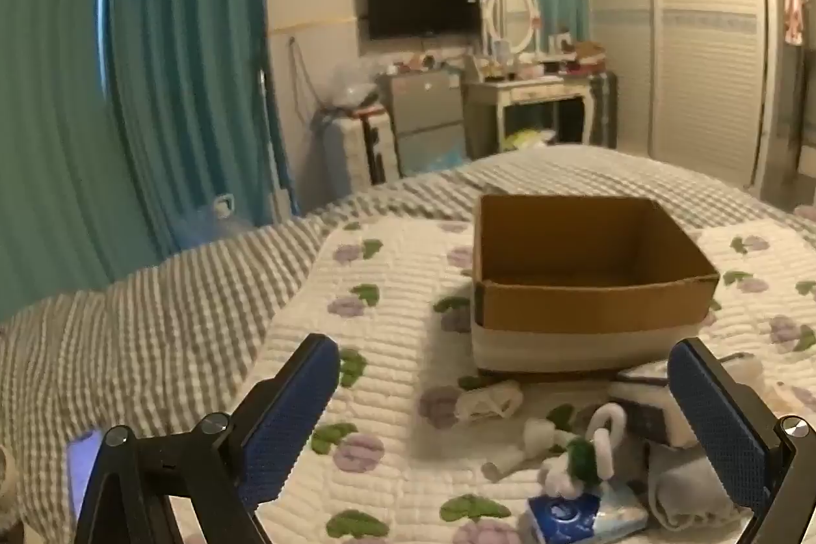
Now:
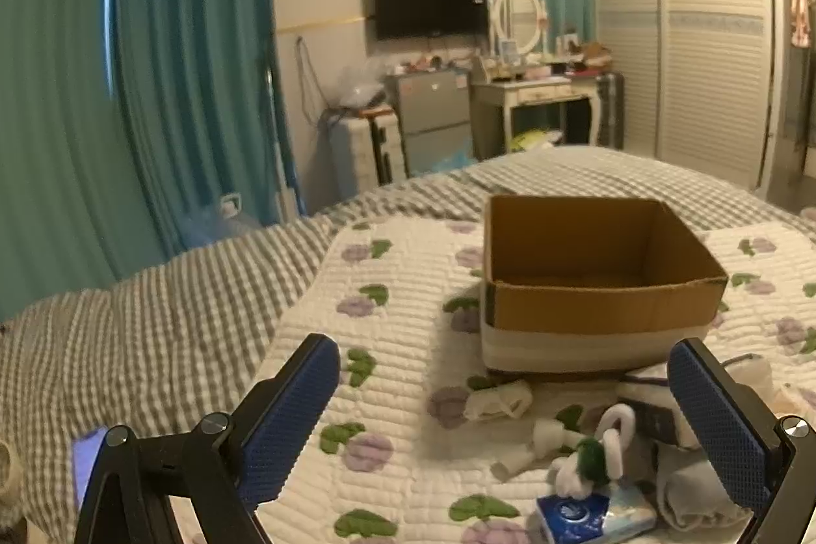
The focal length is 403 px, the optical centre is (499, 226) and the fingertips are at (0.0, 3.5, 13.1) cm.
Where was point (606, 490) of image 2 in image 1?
[597, 490]
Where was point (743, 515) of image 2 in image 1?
[736, 515]
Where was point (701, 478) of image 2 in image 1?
[693, 478]
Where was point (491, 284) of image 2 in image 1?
[480, 284]
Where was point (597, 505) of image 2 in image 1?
[588, 506]
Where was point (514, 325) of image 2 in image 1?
[504, 325]
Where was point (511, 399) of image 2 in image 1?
[501, 398]
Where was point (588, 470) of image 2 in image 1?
[578, 470]
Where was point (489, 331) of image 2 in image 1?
[479, 331]
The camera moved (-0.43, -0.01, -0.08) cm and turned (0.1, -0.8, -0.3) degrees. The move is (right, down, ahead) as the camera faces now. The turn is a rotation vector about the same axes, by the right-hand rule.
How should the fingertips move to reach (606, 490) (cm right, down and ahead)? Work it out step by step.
Match in image 1: (597, 490)
Lens distortion: too large to triangulate
Estimated depth ≈ 22.7 cm
Right of the camera ≈ 7.4 cm
Down from the camera ≈ 18.2 cm
Offset = (right, down, depth) - fingertips = (7.4, 18.2, 22.7) - (0.0, 3.5, 13.1) = (7.4, 14.7, 9.6) cm
If I closed now, would that point be between the fingertips? no
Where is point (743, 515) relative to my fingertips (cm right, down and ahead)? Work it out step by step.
Match in image 1: (736, 515)
Lens distortion: too large to triangulate
Estimated depth ≈ 17.9 cm
Right of the camera ≈ 16.4 cm
Down from the camera ≈ 19.5 cm
Offset = (right, down, depth) - fingertips = (16.4, 19.5, 17.9) - (0.0, 3.5, 13.1) = (16.4, 16.0, 4.8) cm
If I closed now, would that point be between the fingertips? no
